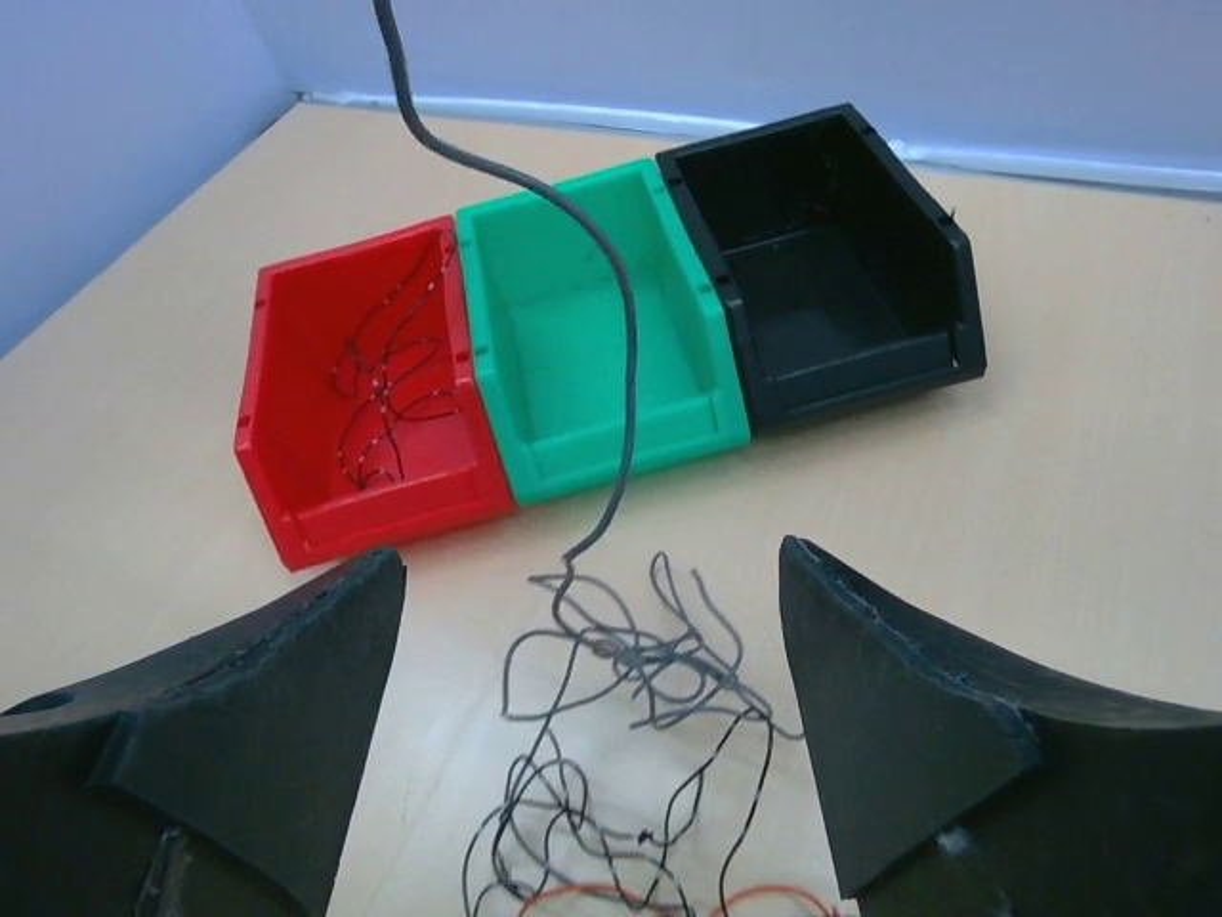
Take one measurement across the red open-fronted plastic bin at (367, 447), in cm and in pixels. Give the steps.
Actual span ≈ 12.0 cm
Opposite edges: (237, 424), (473, 368)
Apparent span = √((473 - 237)² + (424 - 368)²) = 243 px
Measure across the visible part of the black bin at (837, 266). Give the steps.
Actual span ≈ 12.0 cm
Opposite edges: (718, 291), (959, 227)
Apparent span = √((959 - 718)² + (291 - 227)²) = 249 px
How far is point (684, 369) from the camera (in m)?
0.437
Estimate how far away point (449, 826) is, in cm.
31.1
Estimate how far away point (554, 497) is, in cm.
40.1
